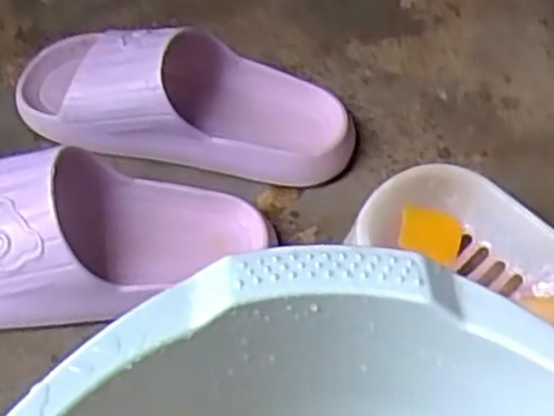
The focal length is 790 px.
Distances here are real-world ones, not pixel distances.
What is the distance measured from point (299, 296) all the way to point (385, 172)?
0.265 meters

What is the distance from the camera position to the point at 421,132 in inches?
24.49

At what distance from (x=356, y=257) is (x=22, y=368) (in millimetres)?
246

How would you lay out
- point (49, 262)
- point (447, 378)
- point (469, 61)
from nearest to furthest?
point (447, 378) → point (49, 262) → point (469, 61)

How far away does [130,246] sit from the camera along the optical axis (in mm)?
525

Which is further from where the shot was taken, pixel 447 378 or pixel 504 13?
pixel 504 13

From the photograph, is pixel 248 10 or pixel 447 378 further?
pixel 248 10

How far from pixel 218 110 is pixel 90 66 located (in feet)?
0.355

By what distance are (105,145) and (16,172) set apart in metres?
0.096

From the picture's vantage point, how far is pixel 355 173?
0.594 metres

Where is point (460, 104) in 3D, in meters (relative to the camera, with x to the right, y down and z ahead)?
(0.150, -0.085, 0.650)

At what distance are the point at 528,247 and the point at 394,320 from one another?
18.2cm

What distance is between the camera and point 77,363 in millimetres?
339

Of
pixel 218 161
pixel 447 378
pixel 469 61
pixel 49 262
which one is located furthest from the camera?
pixel 469 61

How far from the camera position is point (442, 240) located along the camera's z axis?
1.768 ft

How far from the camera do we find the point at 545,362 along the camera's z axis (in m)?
0.358

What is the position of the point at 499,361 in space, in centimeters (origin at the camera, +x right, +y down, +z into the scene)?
(10.3, 7.1, 37.0)

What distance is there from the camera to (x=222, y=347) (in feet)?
1.233

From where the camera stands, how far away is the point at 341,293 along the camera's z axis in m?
0.359

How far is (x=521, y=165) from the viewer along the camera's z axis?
61.3cm

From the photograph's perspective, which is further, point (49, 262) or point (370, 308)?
point (49, 262)

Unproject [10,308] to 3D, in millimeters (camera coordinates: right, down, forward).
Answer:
(-169, 64, 492)
